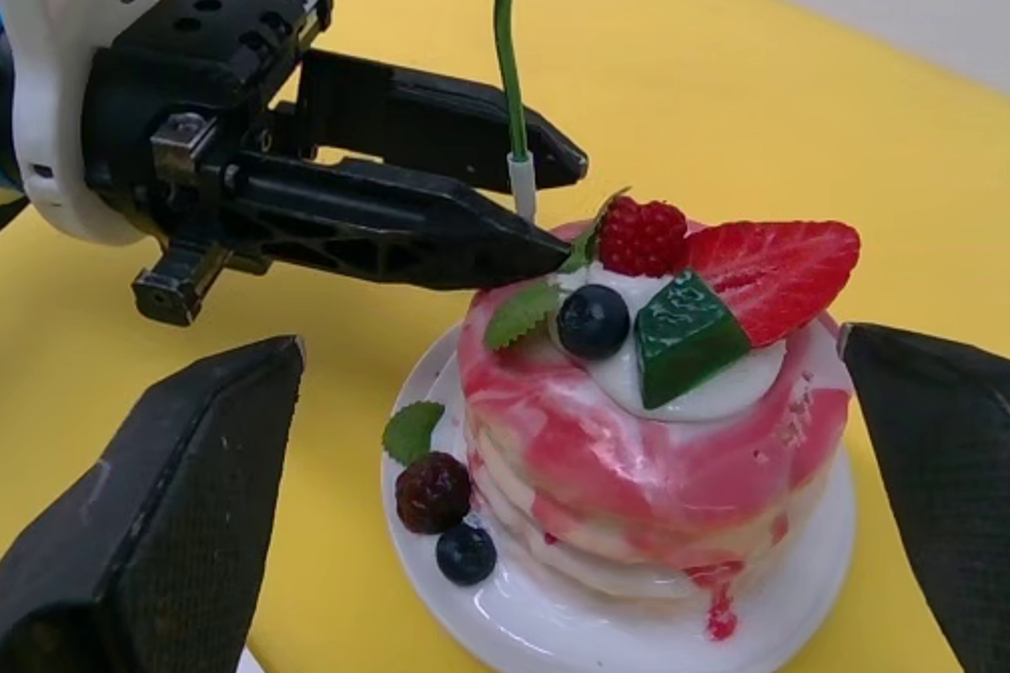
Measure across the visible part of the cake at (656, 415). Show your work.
Physical size ~ 8.1 cm
Opposite edges: (463, 392), (840, 438)
Size in pixels = sqrt((840 - 463)**2 + (438 - 392)**2) = 380 px
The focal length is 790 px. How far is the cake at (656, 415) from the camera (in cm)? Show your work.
Depth = focal length * physical size / size in pixels = 790 * 8.1 / 380 = 16.8 cm
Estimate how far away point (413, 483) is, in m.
0.20
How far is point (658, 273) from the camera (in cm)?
16.7
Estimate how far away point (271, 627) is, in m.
0.20
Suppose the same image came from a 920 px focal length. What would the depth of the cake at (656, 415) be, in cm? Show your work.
Depth = focal length * physical size / size in pixels = 920 * 8.1 / 380 = 19.6 cm
